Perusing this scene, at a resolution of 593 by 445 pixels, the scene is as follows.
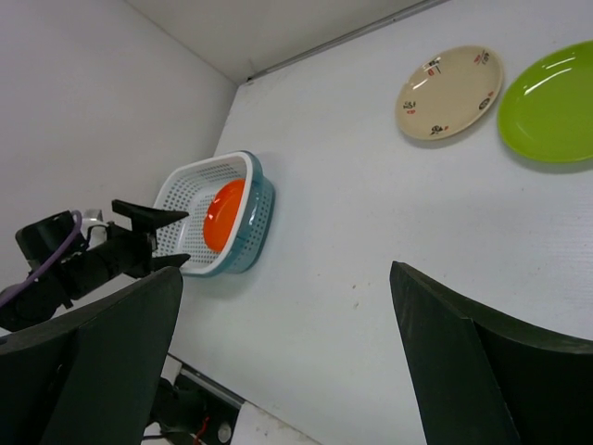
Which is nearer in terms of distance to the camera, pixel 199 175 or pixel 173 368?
pixel 173 368

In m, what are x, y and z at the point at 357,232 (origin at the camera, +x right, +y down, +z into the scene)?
(0.086, 0.010, 0.539)

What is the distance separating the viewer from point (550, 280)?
0.356 m

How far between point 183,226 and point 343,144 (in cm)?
46.0

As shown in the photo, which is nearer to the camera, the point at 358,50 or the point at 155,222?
the point at 155,222

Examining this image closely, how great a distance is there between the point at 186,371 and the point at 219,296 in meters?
0.152

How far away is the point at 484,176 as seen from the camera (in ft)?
1.443

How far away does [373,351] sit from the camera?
17.89 inches

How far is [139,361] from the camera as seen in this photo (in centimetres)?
11.0

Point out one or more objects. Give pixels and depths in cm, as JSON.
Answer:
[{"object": "lime green plate", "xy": [551, 103], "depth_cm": 41.0}, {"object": "bin", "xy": [186, 198], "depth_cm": 88.8}, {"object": "beige plate", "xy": [449, 81], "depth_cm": 51.9}]

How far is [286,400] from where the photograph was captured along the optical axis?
1.689ft

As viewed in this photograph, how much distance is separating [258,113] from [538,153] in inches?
24.19

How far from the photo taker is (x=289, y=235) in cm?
63.6

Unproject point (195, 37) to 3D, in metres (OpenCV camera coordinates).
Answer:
(-0.255, -0.463, 0.897)

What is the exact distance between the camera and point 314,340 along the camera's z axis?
1.706ft

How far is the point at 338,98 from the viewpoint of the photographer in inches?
26.72

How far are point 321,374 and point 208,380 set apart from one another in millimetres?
257

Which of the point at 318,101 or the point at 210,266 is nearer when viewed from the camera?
the point at 210,266
